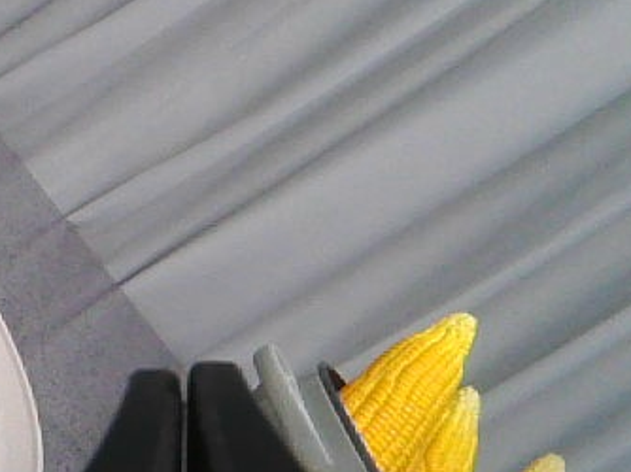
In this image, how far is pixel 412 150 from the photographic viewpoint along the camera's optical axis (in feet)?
2.76

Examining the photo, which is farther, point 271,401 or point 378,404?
point 378,404

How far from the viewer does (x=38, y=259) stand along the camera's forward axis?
63.9cm

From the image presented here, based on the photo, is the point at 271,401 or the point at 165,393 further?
the point at 271,401

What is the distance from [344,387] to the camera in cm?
50.5

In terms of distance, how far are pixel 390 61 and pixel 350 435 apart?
1.464ft

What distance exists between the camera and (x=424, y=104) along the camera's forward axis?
2.755 ft

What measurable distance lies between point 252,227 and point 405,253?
15.9cm

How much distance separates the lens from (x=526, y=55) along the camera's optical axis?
0.84m

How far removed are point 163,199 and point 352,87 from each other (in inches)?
7.37

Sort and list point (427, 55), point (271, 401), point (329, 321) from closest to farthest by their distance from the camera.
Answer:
point (271, 401), point (427, 55), point (329, 321)

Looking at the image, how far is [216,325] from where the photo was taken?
86.3 centimetres

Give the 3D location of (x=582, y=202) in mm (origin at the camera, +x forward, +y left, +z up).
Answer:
(912, -242, 31)

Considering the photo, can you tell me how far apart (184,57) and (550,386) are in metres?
0.49

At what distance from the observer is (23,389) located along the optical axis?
398mm

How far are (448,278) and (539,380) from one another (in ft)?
0.47

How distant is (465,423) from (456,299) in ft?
1.05

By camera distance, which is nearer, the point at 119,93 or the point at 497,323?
the point at 119,93

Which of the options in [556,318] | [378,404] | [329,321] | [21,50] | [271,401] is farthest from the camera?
[556,318]

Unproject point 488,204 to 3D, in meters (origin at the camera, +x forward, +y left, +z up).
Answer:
(0.909, -0.159, 0.029)

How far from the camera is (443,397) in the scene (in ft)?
1.67

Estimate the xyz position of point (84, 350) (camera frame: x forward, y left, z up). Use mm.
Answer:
(612, 153, -77)

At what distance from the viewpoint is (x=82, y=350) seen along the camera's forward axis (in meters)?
0.61
